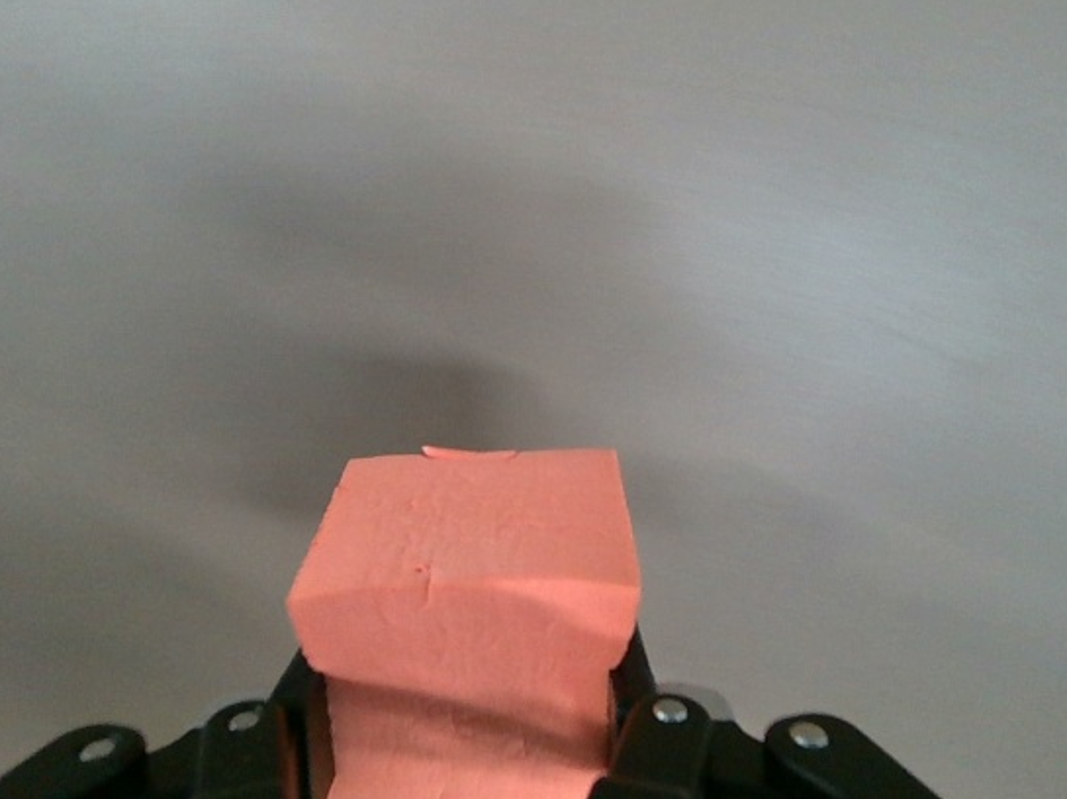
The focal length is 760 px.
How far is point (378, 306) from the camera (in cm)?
25.4
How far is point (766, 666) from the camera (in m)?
0.26
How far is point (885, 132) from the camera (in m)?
0.23
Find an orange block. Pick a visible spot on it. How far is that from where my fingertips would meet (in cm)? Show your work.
Where the fingertips would meet: pixel (477, 647), depth ≈ 16.4 cm
Orange block: pixel (464, 602), depth ≈ 12.1 cm
Ahead = object depth - fingertip depth = 12.1 - 16.4 = -4.3 cm
Right of the fingertips ≈ 0.1 cm
Down from the fingertips ≈ -2.3 cm
Straight-line distance = √(ahead² + right² + down²) = √((-4.3)² + 0.1² + (-2.3)²) = 4.9 cm
